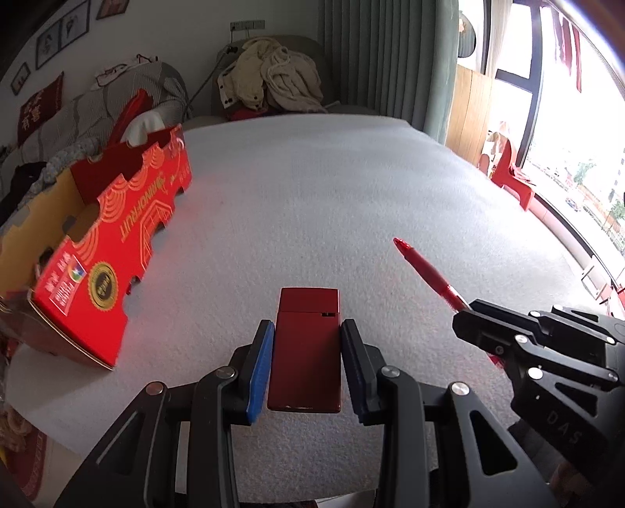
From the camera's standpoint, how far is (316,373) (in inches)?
4.16

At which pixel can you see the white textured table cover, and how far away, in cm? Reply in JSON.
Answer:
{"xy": [332, 188], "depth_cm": 28.2}

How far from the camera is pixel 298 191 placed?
0.28 metres

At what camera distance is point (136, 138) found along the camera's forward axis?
704 mm

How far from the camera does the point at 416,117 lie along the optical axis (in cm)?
74.9

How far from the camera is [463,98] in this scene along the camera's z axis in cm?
116.5

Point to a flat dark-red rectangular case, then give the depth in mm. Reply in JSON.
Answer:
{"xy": [307, 352], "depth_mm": 112}

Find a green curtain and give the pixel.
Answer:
(387, 59)

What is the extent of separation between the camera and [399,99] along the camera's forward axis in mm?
793

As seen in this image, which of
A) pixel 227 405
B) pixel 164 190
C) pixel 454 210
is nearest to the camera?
pixel 227 405

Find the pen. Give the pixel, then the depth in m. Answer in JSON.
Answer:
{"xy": [426, 270], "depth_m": 0.149}

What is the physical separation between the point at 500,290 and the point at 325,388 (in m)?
0.19

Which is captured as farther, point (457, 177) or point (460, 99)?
point (460, 99)

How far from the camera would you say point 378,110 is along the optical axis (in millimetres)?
961

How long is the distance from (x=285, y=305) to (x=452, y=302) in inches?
4.16

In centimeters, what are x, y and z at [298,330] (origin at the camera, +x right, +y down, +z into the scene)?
(-0.4, 3.2, 11.9)

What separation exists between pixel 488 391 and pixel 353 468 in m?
0.10

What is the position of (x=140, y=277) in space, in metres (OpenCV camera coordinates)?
(-0.146, 0.009, 0.176)

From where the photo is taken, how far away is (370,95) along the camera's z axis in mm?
971

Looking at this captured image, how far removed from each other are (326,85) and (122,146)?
1311 millimetres

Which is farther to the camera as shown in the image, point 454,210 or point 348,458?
point 454,210

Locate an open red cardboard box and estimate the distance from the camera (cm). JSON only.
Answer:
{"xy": [117, 250], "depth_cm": 14.0}
